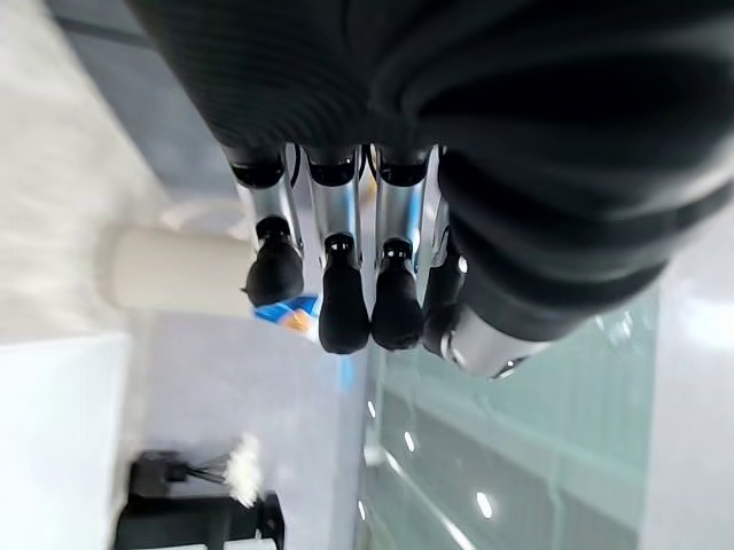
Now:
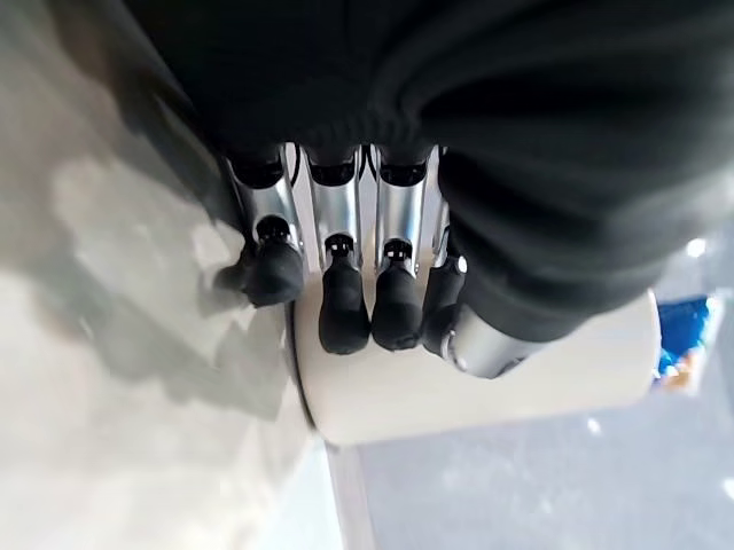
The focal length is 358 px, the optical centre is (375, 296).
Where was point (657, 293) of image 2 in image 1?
hidden
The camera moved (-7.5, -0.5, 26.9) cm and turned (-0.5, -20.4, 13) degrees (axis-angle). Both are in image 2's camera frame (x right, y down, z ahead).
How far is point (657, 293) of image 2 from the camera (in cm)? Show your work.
In image 1: hidden, so can't triangulate
Depth: about 26.6 cm
